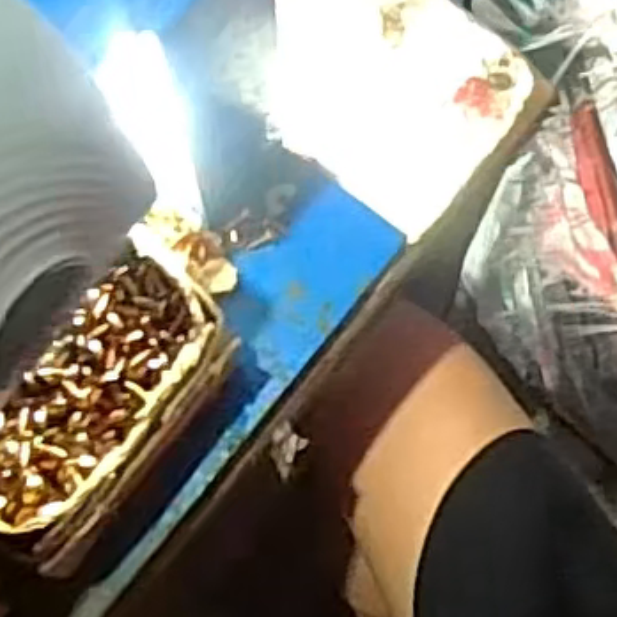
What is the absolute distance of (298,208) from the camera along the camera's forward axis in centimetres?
44.4

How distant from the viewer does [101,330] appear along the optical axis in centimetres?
38.9

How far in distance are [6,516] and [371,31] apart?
261 millimetres

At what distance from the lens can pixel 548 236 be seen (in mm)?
550

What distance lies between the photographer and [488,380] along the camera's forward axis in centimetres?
62.1

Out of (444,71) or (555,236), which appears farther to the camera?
(555,236)

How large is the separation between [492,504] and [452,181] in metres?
0.18

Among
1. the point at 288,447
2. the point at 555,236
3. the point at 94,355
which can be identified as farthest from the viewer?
the point at 555,236

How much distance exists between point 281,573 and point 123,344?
743mm

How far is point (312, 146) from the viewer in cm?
46.2

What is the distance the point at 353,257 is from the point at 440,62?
4.21 inches

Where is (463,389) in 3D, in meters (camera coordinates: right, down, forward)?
(0.088, 0.044, 0.609)

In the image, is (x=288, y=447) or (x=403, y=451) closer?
(x=288, y=447)

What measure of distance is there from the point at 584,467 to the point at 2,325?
93.7 centimetres

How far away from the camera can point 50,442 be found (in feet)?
1.26

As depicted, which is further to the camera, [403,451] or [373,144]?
[403,451]

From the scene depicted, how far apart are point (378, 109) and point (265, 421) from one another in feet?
0.49

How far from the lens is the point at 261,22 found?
13.36 inches

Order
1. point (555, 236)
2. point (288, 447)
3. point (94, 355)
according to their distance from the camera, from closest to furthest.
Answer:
point (94, 355)
point (288, 447)
point (555, 236)

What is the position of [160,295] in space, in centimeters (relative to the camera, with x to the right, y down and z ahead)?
(-5.4, -0.6, 38.7)

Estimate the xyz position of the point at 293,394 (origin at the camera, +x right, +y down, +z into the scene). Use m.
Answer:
(-0.006, 0.033, 0.436)

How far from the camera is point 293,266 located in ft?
1.44

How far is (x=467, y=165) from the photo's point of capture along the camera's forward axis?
18.13 inches
